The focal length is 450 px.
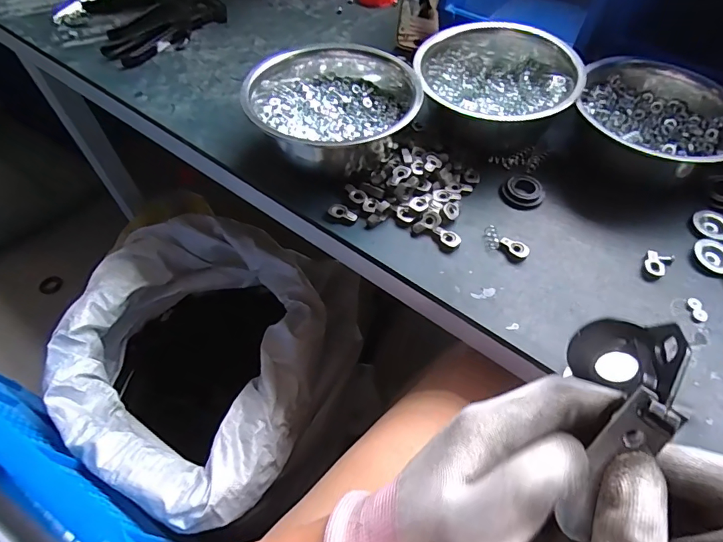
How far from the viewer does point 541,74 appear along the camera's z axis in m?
0.526

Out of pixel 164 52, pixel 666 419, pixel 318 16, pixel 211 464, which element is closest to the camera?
pixel 666 419

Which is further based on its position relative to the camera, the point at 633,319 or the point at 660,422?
the point at 633,319

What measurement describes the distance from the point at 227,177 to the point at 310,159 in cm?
9.8

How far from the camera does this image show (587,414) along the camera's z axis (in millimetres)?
180

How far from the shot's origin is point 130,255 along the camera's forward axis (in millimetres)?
691

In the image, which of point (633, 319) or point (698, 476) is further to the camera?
point (633, 319)

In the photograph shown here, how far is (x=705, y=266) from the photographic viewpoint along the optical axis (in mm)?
411

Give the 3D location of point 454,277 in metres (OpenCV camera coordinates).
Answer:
(0.089, 0.006, 0.415)

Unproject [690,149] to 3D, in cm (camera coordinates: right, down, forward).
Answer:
(37.1, -13.7, 47.8)

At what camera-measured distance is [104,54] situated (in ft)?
1.994

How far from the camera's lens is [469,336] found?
415mm

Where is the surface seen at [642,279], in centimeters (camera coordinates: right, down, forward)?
(26.7, 0.9, 40.6)

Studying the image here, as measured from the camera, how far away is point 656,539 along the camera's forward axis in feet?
0.485

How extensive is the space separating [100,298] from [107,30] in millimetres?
371

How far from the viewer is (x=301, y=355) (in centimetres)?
62.2

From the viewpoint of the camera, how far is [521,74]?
0.525 meters

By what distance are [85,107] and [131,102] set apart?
1.004 feet

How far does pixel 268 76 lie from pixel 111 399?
449mm

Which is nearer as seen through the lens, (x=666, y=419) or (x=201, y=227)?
(x=666, y=419)

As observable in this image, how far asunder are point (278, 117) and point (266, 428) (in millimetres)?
364

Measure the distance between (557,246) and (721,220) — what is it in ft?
0.590

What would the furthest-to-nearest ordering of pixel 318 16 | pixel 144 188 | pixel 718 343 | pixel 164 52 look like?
pixel 144 188 → pixel 318 16 → pixel 164 52 → pixel 718 343
